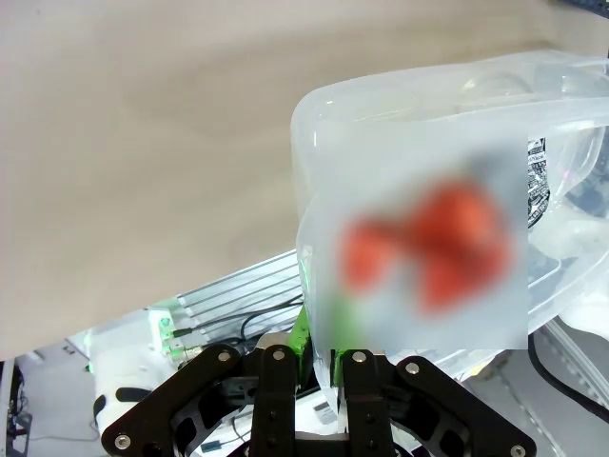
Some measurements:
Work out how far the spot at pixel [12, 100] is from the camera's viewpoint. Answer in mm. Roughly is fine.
Approximately 188 mm.
